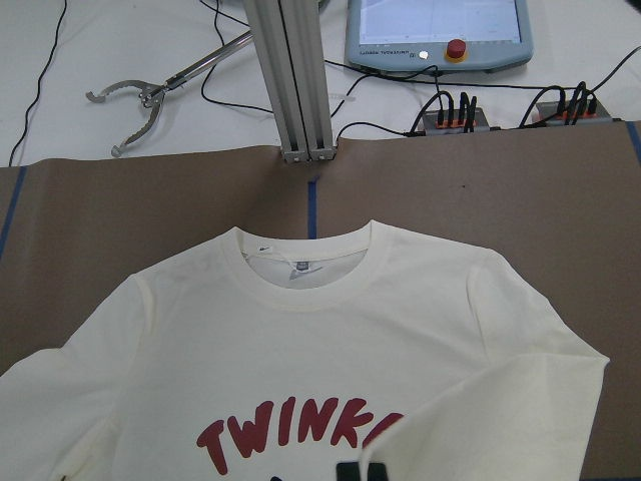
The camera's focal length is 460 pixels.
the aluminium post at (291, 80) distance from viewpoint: 18.7 inches
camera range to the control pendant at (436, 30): 30.4 inches
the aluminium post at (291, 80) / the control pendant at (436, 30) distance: 16.3 inches
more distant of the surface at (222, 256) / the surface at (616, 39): the surface at (616, 39)
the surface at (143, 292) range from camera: 21.2 inches
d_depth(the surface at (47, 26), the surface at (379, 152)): 12.9 inches
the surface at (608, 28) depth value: 30.4 inches
